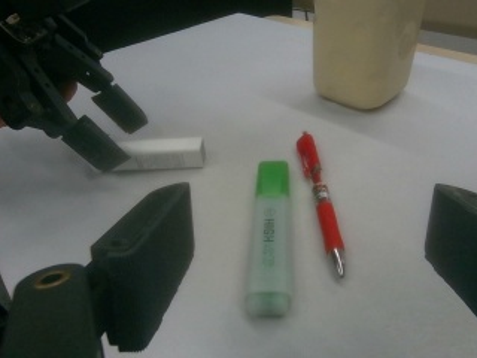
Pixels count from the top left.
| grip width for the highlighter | 0.02 meters |
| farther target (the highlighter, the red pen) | The red pen |
